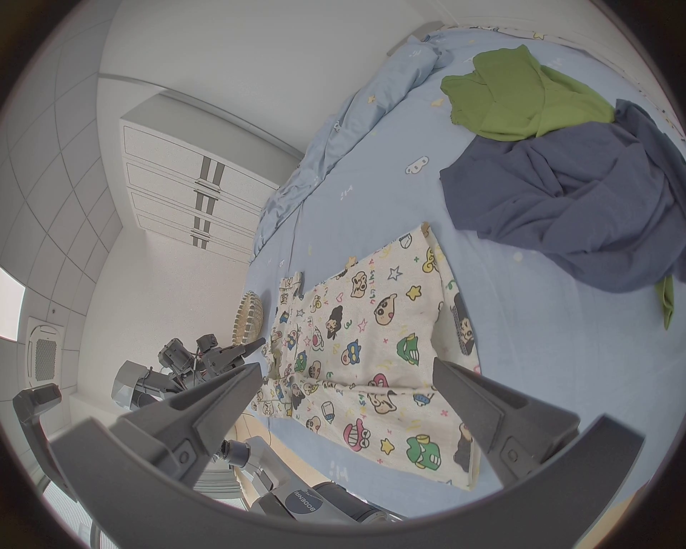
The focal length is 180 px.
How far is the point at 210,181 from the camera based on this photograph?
1.249 meters

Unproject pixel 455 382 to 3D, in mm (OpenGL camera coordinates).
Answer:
(49, -46, -65)

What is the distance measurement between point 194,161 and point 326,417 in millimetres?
1765

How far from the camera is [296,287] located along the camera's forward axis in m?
0.529

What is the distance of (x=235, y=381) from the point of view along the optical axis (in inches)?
2.66

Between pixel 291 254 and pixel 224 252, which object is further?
pixel 224 252

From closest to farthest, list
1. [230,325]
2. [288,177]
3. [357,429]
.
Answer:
[357,429], [288,177], [230,325]

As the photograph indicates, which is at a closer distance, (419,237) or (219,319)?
(419,237)

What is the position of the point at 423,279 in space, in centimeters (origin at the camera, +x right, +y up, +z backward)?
(11.2, -0.7, -24.4)

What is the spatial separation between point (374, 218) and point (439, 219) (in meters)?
0.146

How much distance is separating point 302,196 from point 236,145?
1052mm

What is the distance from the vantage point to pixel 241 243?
2.050 metres

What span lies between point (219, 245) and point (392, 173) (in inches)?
93.89

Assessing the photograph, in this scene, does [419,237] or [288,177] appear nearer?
[419,237]

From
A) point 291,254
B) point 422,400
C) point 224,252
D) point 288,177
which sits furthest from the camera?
point 224,252

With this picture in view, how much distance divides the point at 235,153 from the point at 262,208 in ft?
1.752

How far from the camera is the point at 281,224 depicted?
0.982m

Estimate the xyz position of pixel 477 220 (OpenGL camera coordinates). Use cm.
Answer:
(15.8, 6.3, -18.2)

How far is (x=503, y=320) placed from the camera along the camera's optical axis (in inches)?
5.95

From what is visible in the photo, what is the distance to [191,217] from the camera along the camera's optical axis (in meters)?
1.592

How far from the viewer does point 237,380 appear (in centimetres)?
6.9

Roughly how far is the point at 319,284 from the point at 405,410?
1.055 ft

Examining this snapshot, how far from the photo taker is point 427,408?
0.166 meters
